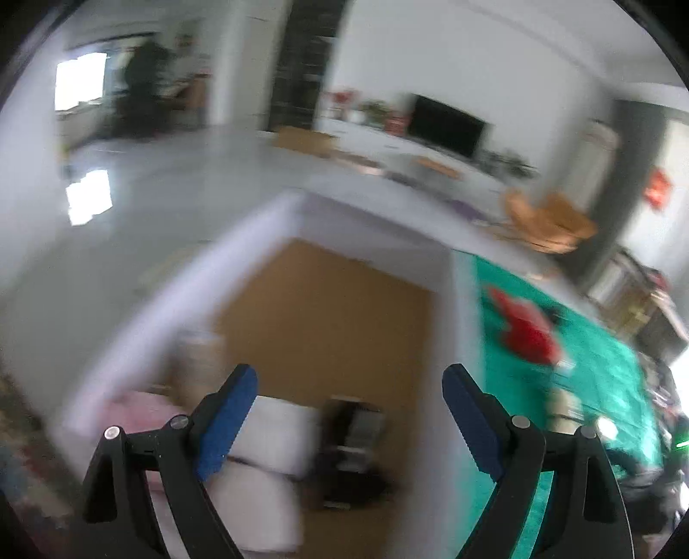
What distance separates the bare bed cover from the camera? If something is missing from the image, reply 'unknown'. unknown
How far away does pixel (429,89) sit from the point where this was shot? 2.05 metres
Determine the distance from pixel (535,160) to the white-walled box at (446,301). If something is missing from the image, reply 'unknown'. 2.88 metres
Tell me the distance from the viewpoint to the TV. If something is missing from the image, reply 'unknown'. 2.23 metres
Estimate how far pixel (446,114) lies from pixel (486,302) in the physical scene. 2.64 metres
